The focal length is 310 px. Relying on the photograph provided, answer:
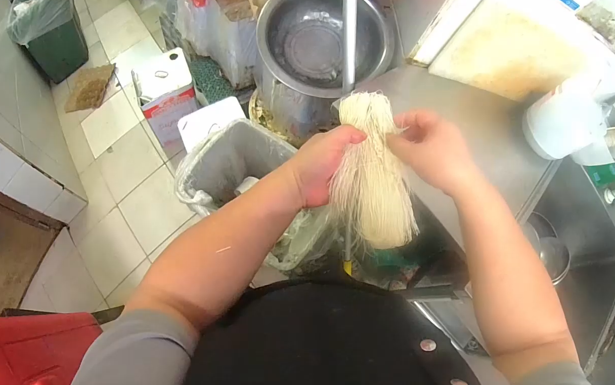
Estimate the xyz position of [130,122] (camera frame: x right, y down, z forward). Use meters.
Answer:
(-0.913, -0.382, 1.381)

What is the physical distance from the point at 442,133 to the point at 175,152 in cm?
128.4

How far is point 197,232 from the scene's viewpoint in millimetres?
317

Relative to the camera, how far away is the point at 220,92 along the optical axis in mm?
1132

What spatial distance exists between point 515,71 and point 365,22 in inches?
14.22

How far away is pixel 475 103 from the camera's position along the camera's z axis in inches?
24.66

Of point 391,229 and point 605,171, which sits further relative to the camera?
point 605,171

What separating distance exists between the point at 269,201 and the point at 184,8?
104.8 centimetres

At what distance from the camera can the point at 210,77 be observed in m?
1.14

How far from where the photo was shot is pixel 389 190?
1.290 ft

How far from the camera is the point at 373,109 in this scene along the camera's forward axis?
1.296ft

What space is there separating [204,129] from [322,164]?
802 mm

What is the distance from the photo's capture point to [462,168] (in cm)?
31.0

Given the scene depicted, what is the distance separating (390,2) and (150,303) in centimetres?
84.1

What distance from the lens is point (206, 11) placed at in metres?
0.90

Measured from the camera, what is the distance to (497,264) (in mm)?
279

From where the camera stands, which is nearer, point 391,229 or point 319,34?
point 391,229

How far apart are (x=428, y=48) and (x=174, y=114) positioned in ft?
3.27

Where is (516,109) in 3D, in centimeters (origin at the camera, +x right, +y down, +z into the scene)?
(50.7, -23.1, 63.5)

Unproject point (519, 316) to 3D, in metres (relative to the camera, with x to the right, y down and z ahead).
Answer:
(0.220, 0.127, 0.252)
